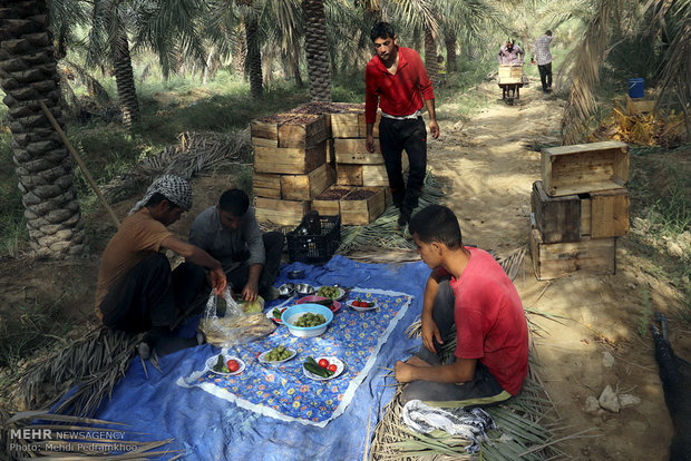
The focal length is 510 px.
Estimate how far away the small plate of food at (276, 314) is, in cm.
426.4
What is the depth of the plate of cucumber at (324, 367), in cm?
349.8
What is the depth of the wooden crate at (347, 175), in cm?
676.2
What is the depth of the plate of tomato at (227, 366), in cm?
358.6
